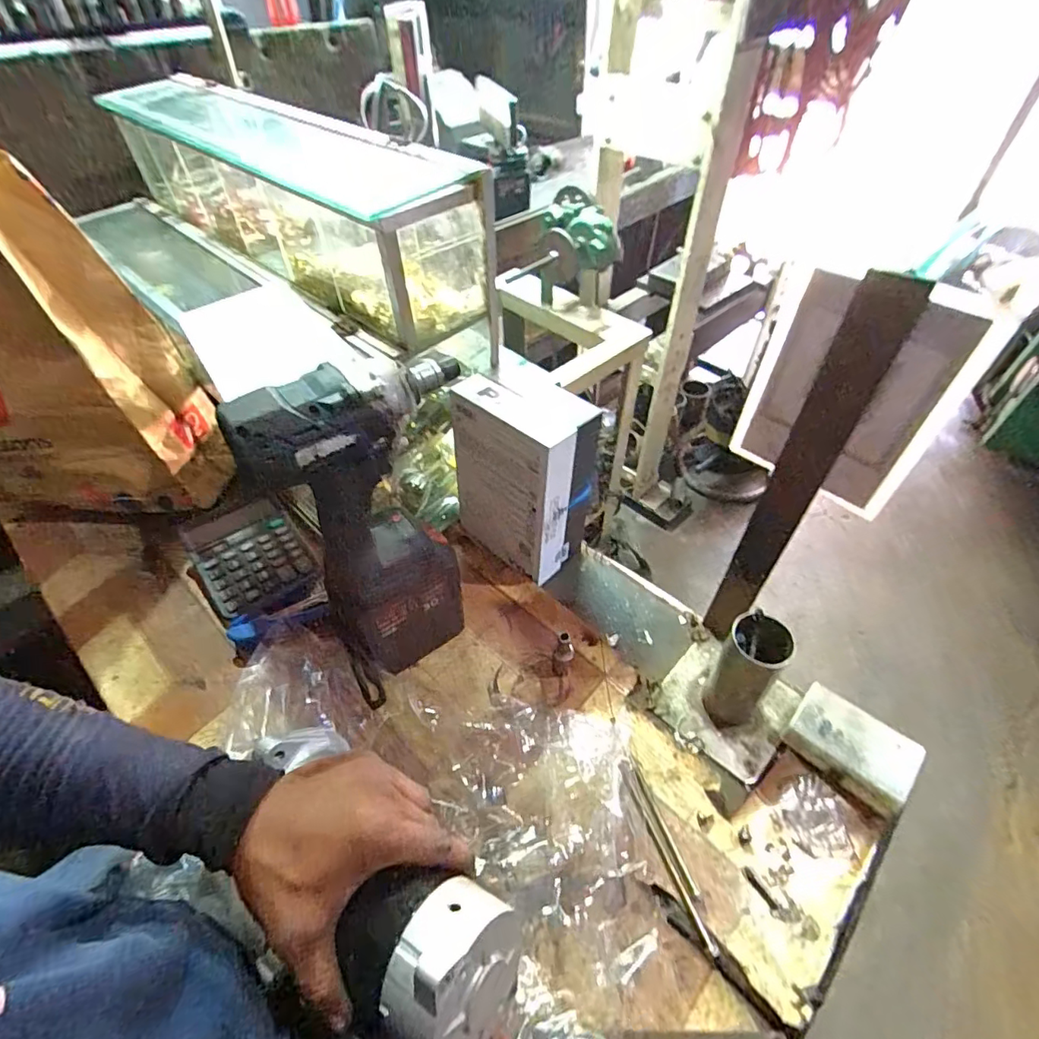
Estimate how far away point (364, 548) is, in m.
0.417
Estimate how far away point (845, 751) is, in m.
0.467
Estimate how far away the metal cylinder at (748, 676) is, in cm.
48.2
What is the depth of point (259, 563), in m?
0.626
